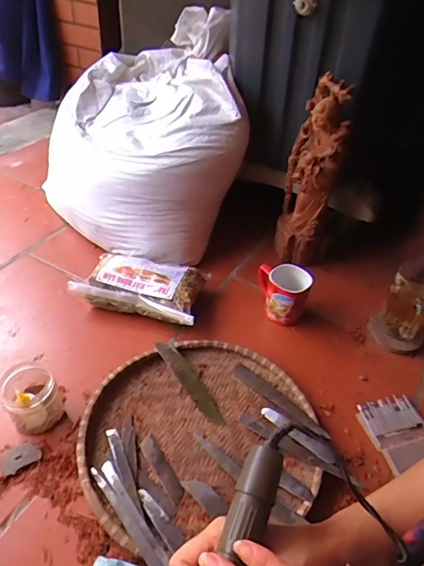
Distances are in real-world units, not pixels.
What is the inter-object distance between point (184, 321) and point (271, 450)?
46.0cm

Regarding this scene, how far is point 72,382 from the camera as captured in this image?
72.9 centimetres

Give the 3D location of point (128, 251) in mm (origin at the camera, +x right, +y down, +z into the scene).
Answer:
(-169, -65, 918)

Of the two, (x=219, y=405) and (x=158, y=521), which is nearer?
(x=158, y=521)

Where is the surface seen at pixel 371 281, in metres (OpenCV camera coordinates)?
(0.328, -0.003, 0.929)

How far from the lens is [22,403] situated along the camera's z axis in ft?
1.987

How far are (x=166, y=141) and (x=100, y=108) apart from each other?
8.72 inches

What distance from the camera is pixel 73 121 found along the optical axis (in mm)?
959

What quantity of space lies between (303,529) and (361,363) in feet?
1.612

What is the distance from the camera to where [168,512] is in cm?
57.3

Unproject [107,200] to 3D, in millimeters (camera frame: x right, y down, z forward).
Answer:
(-207, -162, 893)

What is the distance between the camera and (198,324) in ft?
2.624

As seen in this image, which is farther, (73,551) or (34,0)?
(34,0)

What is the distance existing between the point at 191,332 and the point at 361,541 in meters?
0.489

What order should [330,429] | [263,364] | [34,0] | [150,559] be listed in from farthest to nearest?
[34,0]
[263,364]
[330,429]
[150,559]

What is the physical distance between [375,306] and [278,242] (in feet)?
0.764

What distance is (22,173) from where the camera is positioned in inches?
48.08

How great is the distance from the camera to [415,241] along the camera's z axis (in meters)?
0.869

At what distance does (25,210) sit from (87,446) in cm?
67.1

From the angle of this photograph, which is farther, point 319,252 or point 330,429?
point 319,252

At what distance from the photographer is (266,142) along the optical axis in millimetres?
938

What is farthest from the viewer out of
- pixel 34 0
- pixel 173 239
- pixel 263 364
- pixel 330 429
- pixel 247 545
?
pixel 34 0

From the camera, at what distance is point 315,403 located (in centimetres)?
71.5
